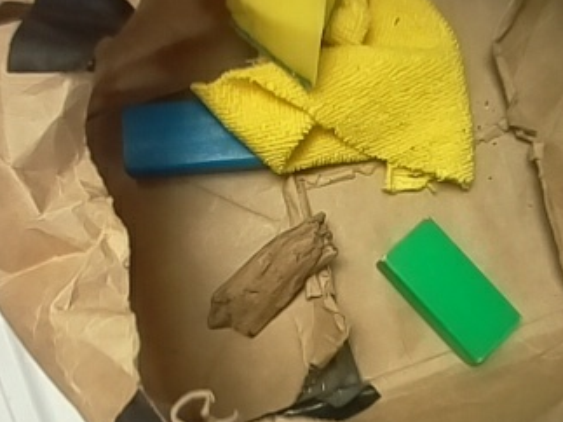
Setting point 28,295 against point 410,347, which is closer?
point 28,295

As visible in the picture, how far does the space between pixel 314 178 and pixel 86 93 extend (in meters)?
0.118

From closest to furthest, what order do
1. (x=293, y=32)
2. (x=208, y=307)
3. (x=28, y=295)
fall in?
(x=28, y=295)
(x=293, y=32)
(x=208, y=307)

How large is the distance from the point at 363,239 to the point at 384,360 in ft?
0.180

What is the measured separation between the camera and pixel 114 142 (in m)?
0.268

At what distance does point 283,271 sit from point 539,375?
119 mm

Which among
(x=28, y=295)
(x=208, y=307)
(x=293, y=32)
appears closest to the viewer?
(x=28, y=295)

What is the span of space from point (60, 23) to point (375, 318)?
167mm

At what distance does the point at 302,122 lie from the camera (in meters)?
0.239

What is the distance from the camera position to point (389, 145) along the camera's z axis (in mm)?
255

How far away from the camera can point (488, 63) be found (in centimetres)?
26.8

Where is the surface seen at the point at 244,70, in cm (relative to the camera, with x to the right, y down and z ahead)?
(-1.4, -5.4, 23.1)

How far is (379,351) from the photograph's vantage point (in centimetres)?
25.1

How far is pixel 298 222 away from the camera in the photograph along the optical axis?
258 mm

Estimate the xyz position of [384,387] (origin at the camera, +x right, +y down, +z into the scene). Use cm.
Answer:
(4.6, 7.8, 24.8)

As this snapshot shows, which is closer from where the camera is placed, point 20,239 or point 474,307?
point 20,239

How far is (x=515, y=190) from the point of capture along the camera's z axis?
0.262 metres

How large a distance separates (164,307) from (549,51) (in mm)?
208

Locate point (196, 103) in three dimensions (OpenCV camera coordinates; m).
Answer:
(-0.036, -0.046, 0.255)

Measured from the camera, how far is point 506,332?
23.8 cm

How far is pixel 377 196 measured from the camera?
26.4 centimetres

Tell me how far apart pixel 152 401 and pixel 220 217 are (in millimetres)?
138
